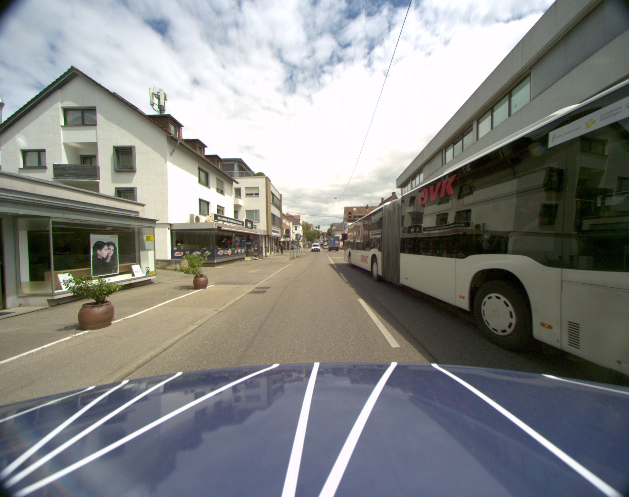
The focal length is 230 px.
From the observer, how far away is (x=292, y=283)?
32.6 ft

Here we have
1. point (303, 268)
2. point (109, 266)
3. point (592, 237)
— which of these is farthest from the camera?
point (303, 268)

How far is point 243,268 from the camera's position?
16180 millimetres

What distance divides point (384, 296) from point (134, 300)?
762 cm

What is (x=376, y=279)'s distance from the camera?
10267 millimetres

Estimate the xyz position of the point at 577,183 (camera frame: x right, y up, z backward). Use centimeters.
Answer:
(436, 108, -373)

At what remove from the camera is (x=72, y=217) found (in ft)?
19.8

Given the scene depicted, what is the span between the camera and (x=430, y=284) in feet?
16.0

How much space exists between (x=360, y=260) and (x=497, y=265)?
27.9 feet

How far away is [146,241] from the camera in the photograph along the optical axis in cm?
893

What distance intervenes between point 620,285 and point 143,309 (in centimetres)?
837

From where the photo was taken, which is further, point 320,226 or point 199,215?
point 320,226

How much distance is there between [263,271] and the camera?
14276mm

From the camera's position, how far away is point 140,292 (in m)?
8.05

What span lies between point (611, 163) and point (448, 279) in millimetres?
2664

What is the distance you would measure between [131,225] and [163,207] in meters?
8.35

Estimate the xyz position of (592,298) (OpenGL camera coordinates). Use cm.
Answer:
(257, -46, -207)

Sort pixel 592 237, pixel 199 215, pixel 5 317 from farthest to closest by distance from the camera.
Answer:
pixel 199 215 > pixel 5 317 > pixel 592 237

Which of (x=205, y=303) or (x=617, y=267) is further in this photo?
(x=205, y=303)

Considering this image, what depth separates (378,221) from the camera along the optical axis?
8591mm

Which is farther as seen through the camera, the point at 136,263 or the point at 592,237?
the point at 136,263

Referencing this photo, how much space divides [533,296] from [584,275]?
2.30ft

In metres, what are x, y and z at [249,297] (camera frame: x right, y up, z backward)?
(-2.14, -1.63, -7.59)
